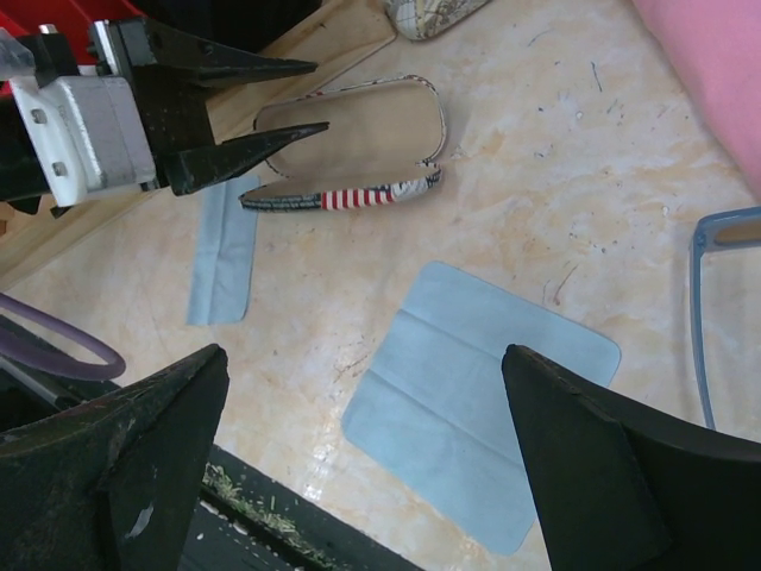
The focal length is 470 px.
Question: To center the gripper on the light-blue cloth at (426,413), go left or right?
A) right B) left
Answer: A)

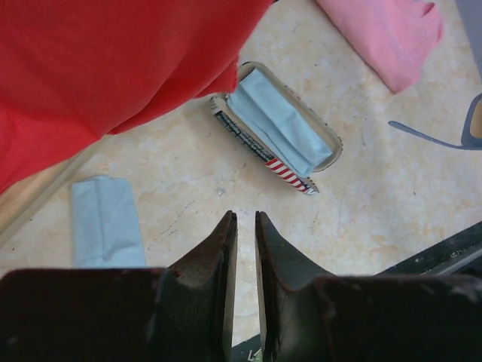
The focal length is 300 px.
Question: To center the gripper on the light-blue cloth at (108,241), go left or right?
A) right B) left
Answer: B)

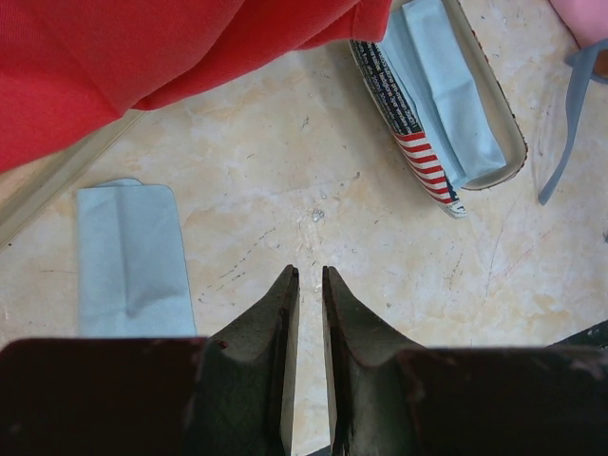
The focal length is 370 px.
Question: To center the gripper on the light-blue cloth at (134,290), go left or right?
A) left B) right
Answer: A)

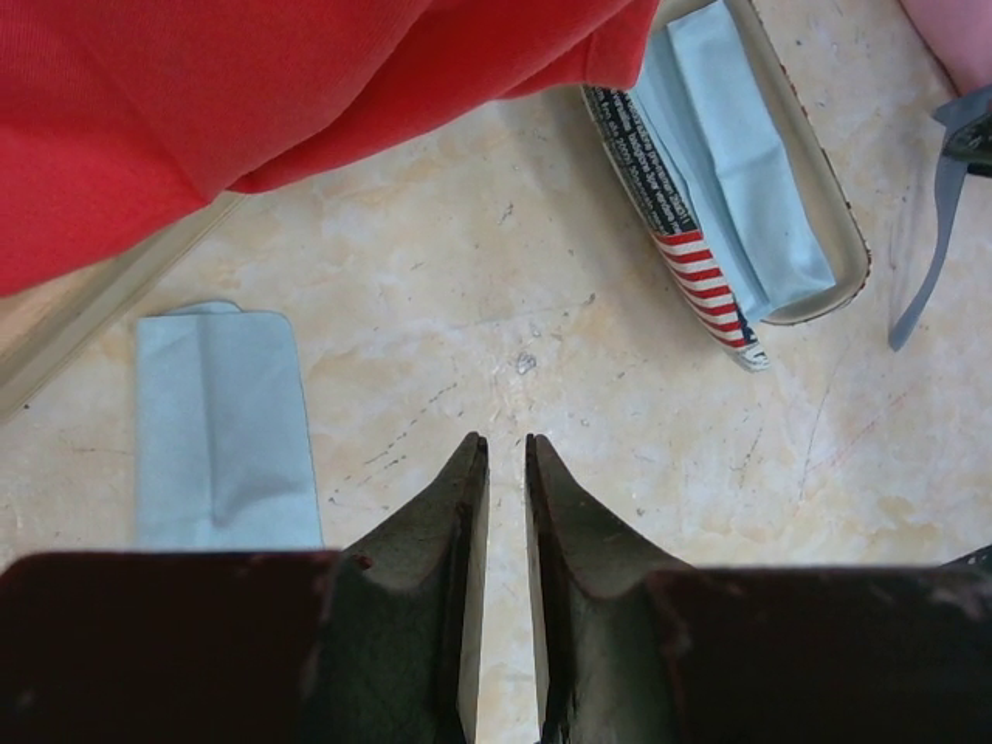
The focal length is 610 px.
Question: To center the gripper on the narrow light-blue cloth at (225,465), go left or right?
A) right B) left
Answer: B)

